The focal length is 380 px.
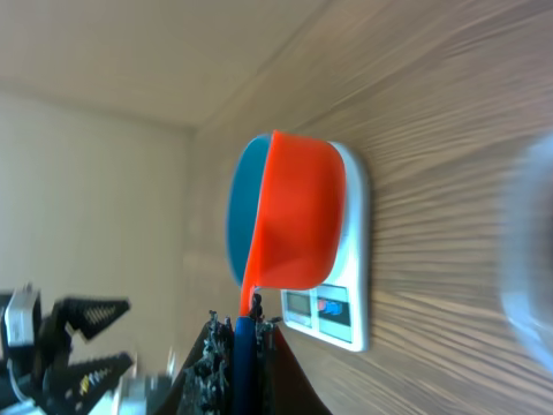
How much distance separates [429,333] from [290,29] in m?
0.50

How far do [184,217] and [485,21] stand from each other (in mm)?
990

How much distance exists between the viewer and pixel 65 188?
101.3 cm

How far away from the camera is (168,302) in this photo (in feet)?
3.74

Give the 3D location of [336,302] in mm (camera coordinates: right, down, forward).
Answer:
(62, 98, 390)

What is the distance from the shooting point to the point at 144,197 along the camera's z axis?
3.640 ft

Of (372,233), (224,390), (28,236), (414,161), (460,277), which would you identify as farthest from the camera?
(28,236)

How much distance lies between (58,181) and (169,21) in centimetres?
62.8

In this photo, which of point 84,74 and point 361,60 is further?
point 84,74

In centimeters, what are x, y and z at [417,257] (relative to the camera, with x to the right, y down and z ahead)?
(12.1, 4.3, 33.0)

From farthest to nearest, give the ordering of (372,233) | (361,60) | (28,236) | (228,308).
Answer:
(28,236) → (228,308) → (361,60) → (372,233)

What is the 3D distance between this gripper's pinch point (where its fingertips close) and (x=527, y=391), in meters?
0.23

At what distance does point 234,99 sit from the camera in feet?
2.78

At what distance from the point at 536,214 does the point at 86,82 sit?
979mm

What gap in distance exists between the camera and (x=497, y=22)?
286 millimetres

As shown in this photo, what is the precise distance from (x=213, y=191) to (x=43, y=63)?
485mm

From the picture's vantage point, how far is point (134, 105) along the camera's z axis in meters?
1.02

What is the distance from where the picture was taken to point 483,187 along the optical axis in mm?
282

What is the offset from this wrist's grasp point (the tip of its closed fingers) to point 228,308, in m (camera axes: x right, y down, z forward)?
(-0.089, 0.163, 0.634)

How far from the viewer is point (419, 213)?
0.33 m

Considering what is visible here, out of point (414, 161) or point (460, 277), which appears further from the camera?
point (414, 161)

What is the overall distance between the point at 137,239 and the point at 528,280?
1.06m

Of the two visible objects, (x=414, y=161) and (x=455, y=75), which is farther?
(x=414, y=161)

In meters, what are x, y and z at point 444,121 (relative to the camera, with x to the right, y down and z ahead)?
(0.140, -0.072, 0.320)

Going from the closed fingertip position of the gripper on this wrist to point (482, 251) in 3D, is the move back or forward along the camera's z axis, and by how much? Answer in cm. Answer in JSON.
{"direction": "forward", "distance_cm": 18.3}

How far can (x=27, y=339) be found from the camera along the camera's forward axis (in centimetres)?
36.3

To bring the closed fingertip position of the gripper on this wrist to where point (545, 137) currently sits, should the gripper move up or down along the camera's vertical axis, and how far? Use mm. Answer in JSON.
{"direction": "up", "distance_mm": 79}
